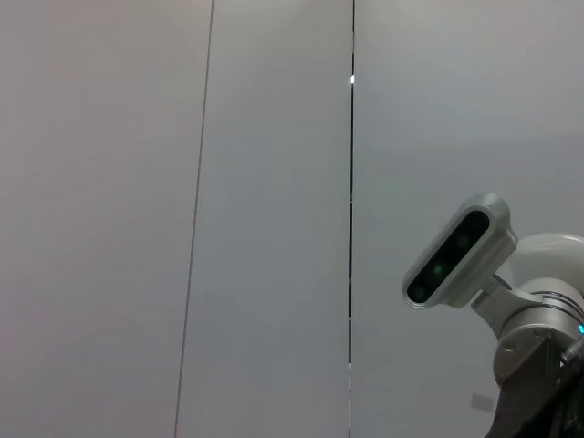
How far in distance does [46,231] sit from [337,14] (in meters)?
0.661

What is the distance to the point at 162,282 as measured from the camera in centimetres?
54.7

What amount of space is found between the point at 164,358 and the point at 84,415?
0.322 ft

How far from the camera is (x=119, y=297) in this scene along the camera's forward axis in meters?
0.500

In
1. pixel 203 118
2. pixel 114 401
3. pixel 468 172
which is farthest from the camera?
pixel 468 172

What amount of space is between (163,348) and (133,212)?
13.5cm

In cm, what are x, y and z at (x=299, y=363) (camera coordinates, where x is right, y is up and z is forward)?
(1.9, -19.2, 75.0)

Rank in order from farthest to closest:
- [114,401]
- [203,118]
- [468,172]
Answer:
[468,172] > [203,118] > [114,401]

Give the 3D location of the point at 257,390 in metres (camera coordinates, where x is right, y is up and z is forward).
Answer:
(-0.033, -0.201, 0.664)

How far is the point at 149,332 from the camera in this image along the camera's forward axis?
1.725 ft

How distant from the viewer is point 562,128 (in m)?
0.798

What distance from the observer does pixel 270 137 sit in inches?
28.87

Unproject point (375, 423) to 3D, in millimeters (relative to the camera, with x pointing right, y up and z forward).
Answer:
(134, -303, 838)

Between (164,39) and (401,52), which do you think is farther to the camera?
(401,52)

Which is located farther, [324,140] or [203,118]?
[324,140]

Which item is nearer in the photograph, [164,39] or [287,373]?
[164,39]

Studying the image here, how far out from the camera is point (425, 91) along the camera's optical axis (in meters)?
0.899

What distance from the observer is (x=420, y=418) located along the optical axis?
2.672 feet

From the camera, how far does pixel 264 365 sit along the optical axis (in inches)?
26.77

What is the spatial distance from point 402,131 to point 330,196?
0.166 meters

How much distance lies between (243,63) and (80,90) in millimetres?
260

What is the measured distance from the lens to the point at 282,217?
2.433 feet

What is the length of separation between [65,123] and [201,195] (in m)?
0.175
